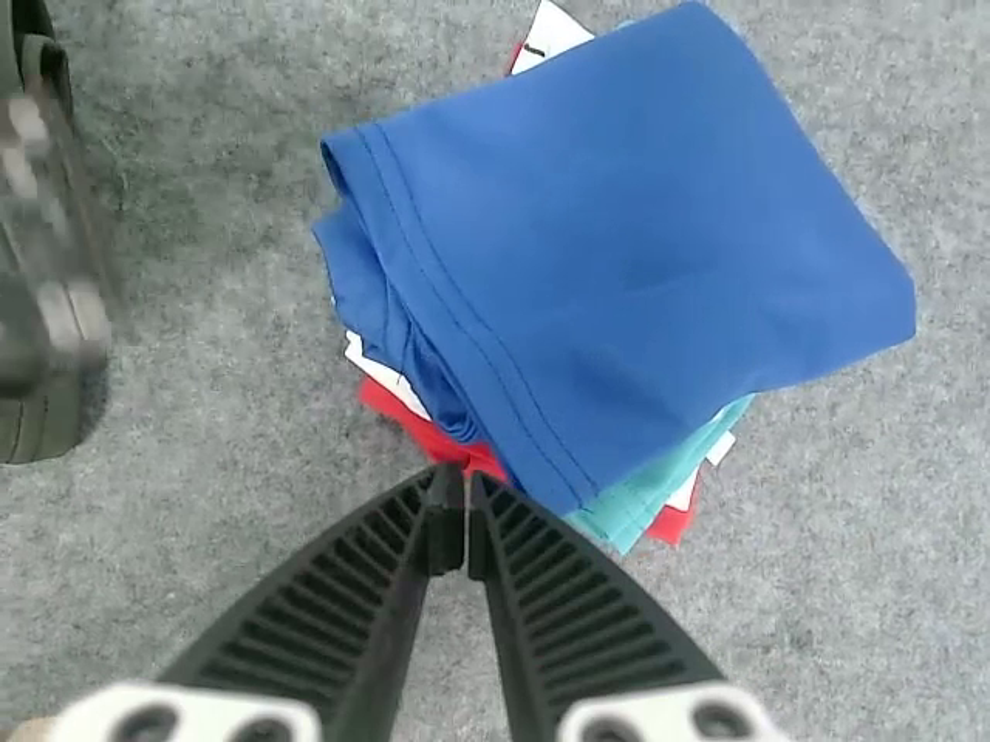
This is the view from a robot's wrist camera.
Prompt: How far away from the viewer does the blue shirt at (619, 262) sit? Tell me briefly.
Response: 23.0 cm.

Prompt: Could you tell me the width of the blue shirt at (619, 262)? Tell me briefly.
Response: Something like 16.8 cm.

